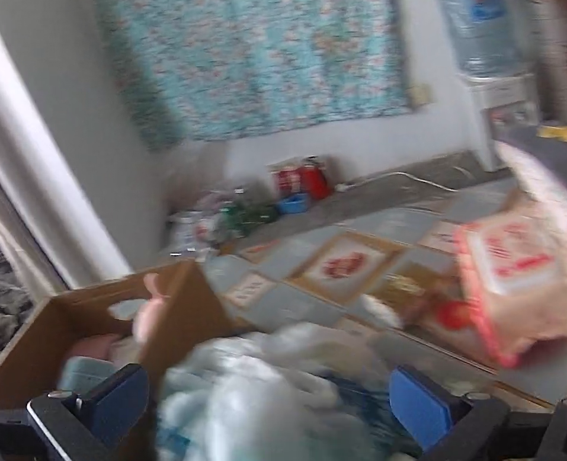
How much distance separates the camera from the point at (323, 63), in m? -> About 1.772 m
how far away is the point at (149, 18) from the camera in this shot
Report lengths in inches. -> About 69.1 in
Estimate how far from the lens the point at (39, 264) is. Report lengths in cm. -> About 166.7 cm
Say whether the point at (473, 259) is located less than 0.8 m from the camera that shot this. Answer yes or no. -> Yes
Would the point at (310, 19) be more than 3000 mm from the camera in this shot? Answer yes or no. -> No
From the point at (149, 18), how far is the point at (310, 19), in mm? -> About 707 mm
